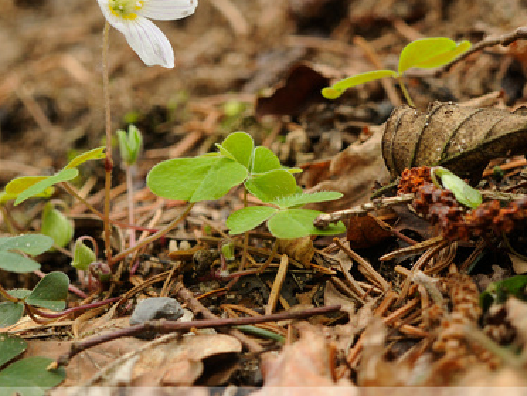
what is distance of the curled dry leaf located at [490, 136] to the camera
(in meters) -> 0.162 meters
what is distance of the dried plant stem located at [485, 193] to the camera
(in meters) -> 0.156 meters
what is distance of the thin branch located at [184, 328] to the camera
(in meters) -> 0.152 meters
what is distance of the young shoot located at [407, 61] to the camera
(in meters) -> 0.192 meters
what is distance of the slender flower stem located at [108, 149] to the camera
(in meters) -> 0.176 meters
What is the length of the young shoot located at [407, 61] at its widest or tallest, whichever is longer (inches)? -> 1.7 inches
